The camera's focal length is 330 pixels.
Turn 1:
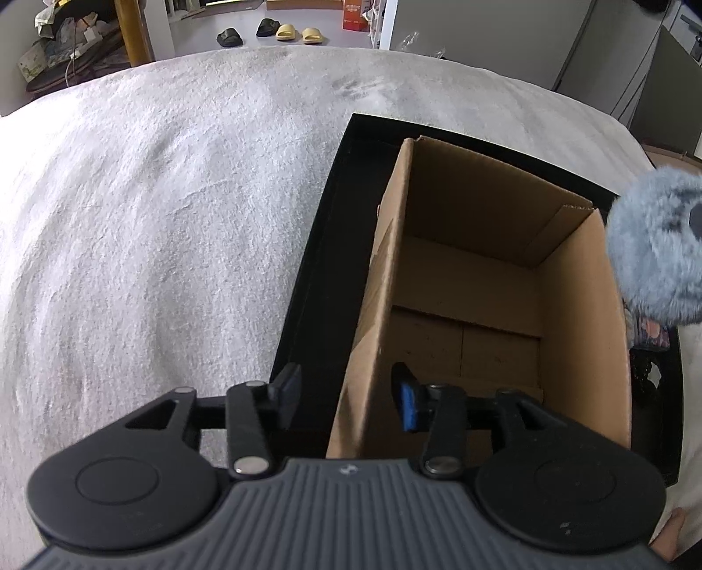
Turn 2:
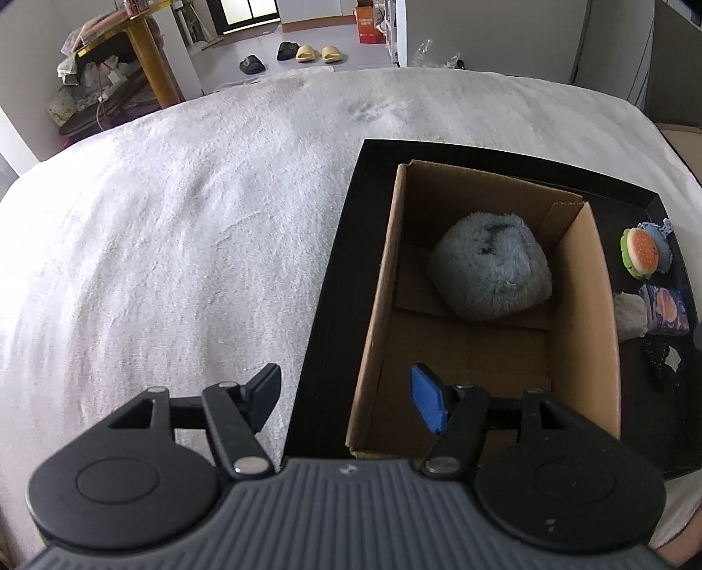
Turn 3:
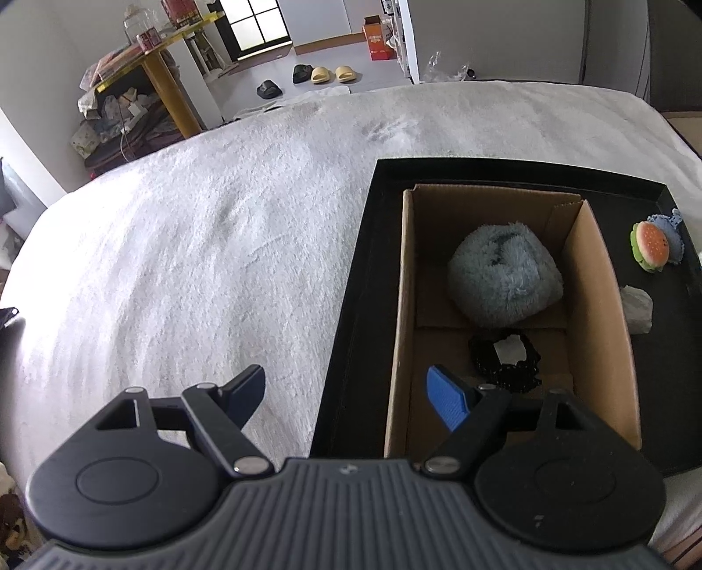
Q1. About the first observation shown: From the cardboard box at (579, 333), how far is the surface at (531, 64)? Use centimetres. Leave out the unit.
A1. 161.6

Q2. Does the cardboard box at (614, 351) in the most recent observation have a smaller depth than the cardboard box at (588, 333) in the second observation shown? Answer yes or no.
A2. yes

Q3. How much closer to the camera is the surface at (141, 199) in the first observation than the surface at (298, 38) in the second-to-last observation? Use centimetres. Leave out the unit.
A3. 145.7

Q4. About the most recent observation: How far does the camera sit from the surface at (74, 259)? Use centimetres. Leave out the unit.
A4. 50.5

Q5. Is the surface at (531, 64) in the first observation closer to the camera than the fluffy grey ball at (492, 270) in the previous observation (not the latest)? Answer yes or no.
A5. no

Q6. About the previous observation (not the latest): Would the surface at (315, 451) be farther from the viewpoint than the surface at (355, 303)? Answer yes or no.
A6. no

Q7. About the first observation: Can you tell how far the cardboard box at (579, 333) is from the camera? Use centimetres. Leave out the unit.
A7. 17.3

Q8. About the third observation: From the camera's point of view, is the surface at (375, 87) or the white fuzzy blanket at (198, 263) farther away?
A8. surface at (375, 87)

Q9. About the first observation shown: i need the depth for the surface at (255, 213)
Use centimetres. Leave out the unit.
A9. 26.5

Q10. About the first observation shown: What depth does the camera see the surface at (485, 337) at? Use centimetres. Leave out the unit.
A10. 21.7

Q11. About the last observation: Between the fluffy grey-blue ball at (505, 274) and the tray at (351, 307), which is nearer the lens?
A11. fluffy grey-blue ball

